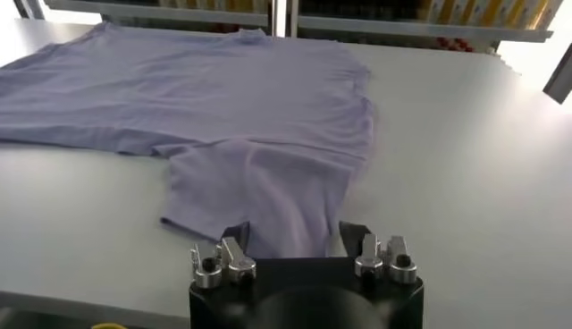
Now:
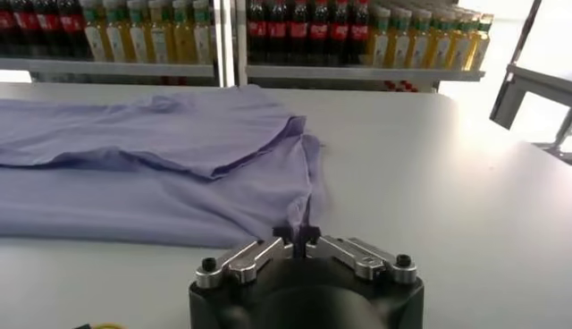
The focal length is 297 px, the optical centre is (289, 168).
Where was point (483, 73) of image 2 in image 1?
[550, 33]
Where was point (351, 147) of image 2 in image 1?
[391, 98]
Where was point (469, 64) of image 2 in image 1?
[536, 23]
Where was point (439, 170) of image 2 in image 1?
[466, 122]
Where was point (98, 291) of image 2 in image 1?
[208, 176]
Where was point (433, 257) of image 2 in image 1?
[442, 182]
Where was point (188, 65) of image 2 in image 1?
[243, 13]
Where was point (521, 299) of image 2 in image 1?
[502, 214]
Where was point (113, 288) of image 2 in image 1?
[218, 175]
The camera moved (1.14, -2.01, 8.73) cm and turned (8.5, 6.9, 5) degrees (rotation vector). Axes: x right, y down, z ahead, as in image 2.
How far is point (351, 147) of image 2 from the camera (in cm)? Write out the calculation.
Match in image 1: (391, 98)
Lens distortion: small
With the camera's turn undone = (391, 98) rotated by (-8.5, -6.9, -5) degrees = (346, 138)
Shift in y = 138 - 147 = -9 px, too small to triangulate
Estimated depth ~ 37.8 cm
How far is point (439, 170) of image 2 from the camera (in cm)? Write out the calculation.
Match in image 1: (466, 122)
Lens distortion: small
With the camera's turn undone = (466, 122) rotated by (-8.5, -6.9, -5) degrees = (416, 155)
Shift in x = 416 - 439 = -23 px
Pixels from centre = 416 - 289 = 127 px
Depth = (focal length * move right - pixels from centre * move ahead) / shift = (297 * 1.14 - 127 * 8.73) / (-23) = (338.58 - 1108.71) / (-23) = -770.13 / (-23) = 33.5 cm
